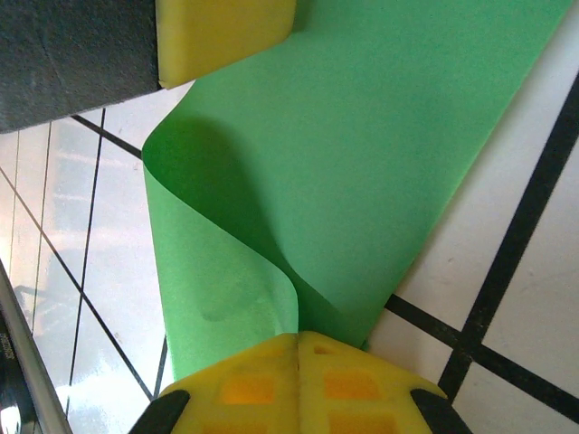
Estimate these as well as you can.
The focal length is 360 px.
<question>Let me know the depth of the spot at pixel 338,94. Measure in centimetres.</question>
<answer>8.8 centimetres.</answer>
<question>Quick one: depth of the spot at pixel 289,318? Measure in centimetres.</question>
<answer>9.7 centimetres.</answer>
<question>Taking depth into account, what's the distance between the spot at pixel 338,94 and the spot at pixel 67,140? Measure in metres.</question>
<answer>0.218 metres.</answer>
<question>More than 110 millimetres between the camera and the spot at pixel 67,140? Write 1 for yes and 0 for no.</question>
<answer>1</answer>
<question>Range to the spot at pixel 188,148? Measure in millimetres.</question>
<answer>122 millimetres.</answer>
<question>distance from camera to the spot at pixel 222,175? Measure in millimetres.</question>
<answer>115 millimetres.</answer>
